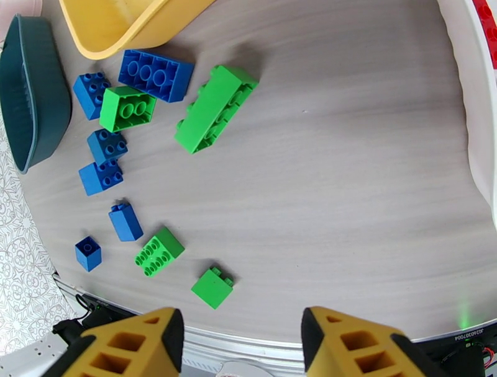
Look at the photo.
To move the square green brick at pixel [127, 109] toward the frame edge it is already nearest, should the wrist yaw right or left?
right

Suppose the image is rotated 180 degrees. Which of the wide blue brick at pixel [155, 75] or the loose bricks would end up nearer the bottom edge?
the wide blue brick

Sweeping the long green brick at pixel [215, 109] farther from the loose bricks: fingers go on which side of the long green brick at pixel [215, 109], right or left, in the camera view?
left

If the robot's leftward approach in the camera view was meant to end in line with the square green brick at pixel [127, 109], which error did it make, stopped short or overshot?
stopped short

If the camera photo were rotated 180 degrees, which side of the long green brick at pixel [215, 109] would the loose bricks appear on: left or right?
right

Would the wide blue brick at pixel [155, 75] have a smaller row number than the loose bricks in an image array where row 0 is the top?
yes

